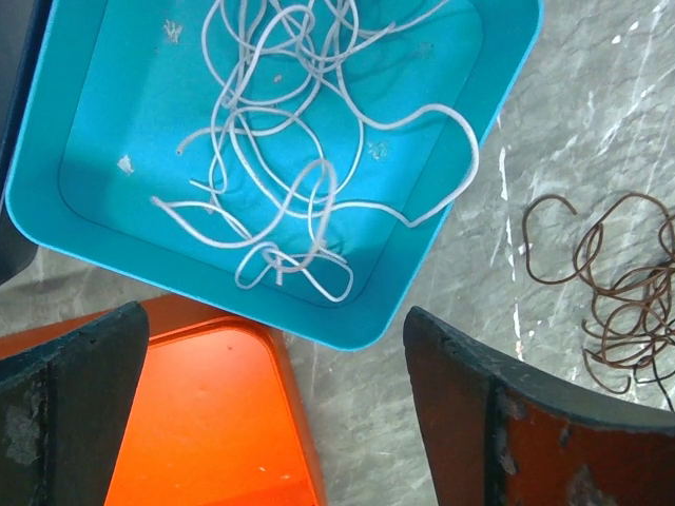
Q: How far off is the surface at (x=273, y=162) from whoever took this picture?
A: about 248 millimetres
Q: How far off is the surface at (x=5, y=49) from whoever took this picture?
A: about 210 millimetres
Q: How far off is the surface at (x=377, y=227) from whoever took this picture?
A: about 268 millimetres
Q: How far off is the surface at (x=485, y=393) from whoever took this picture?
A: about 88 millimetres
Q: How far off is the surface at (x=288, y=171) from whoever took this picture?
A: about 250 millimetres
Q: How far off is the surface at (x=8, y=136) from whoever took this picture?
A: about 173 millimetres
